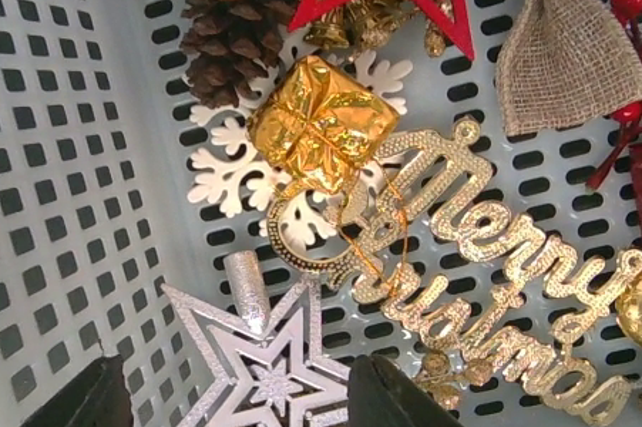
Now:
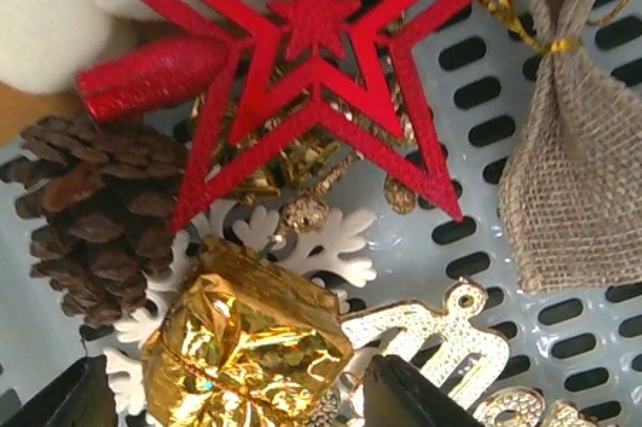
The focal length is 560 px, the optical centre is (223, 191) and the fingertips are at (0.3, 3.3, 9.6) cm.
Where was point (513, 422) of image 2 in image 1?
[488, 226]
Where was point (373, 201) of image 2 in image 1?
[413, 55]
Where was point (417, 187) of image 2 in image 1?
[449, 31]
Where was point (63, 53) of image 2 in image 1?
out of view
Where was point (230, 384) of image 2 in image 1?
[314, 130]
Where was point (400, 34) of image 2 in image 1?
out of view
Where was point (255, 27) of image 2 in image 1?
out of view
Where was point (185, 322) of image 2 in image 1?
[295, 80]
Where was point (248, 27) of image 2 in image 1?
out of view
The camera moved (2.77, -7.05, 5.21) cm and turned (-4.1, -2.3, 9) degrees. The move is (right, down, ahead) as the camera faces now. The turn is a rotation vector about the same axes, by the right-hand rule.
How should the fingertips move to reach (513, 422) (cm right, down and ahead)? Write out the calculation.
Match in image 1: (488, 226)
Lens distortion: small
Corrected for the turn = (488, 226) rotated by (4.1, 2.3, -9) degrees = (515, 142)
Disparity in y = 142 - 422 = -280 px
Pixels from centre = 142 - 191 = -49 px
Depth = (focal length * move down - pixels from centre * move ahead) / disparity = (560 * (-7.05) - (-49) * 5.21) / (-280) = (-3948 - (-255.29)) / (-280) = -3692.71 / (-280) = 13.2 cm
Right of the camera = (x - centre x) * depth / focal length = (513 - 223) * 13.2 / 560 = 6.8 cm
Down from the camera = (y - centre y) * depth / focal length = (422 - 191) * 13.2 / 560 = 5.4 cm
From the fingertips = (right, down, depth) - fingertips = (6.8, 5.4, 13.2) - (0.3, 3.3, 9.6) = (6.5, 2.1, 3.6) cm
Is that point where the fingertips would close? no
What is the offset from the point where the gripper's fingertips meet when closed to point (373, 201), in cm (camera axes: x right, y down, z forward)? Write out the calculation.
Match in image 1: (413, 55)
Lens distortion: small
Corrected for the turn = (413, 55) rotated by (4.1, 2.3, -9) degrees = (415, -22)
Disparity in y = -22 - 201 = -223 px
Pixels from centre = -22 - 191 = -213 px
Depth = (focal length * move down - pixels from centre * move ahead) / disparity = (560 * (-7.05) - (-213) * 5.21) / (-223) = (-3948 - (-1109.73)) / (-223) = -2838.27 / (-223) = 12.7 cm
Right of the camera = (x - centre x) * depth / focal length = (373 - 223) * 12.7 / 560 = 3.4 cm
Down from the camera = (y - centre y) * depth / focal length = (201 - 191) * 12.7 / 560 = 0.2 cm
From the fingertips = (right, down, depth) - fingertips = (3.4, 0.2, 12.7) - (0.3, 3.3, 9.6) = (3.1, -3.1, 3.1) cm
Is that point where the fingertips would close? no
